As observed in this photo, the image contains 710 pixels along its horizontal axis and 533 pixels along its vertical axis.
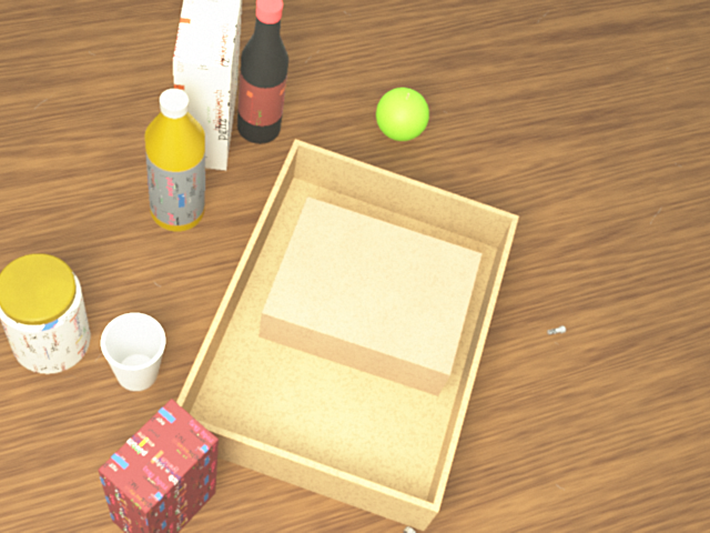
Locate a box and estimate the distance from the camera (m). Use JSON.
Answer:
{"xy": [161, 473], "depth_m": 0.887}

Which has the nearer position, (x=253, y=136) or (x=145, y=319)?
(x=145, y=319)

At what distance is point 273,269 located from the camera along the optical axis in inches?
47.63

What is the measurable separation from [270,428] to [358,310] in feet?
0.556

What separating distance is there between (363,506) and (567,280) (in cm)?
41.8

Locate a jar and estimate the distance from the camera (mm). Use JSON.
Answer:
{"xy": [42, 312], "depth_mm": 996}

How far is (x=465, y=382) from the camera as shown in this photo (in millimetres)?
1108

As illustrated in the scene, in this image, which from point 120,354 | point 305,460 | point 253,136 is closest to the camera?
point 305,460

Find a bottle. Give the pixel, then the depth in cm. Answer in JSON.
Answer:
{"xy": [175, 164], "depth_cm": 109.8}

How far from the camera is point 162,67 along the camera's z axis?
1.350 m

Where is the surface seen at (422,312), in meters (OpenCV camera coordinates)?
(0.079, 0.054, 1.133)

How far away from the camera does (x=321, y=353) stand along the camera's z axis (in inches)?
45.17

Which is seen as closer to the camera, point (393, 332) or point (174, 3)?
point (393, 332)

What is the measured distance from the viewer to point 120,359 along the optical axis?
1110 mm

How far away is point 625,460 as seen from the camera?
1150 millimetres

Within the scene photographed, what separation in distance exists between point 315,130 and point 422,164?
155mm

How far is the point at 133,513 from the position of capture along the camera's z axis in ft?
2.986

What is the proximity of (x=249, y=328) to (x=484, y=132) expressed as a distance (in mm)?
461

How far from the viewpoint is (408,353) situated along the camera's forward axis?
1.104 meters

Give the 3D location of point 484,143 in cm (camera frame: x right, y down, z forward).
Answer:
(18.3, -17.4, 136.3)
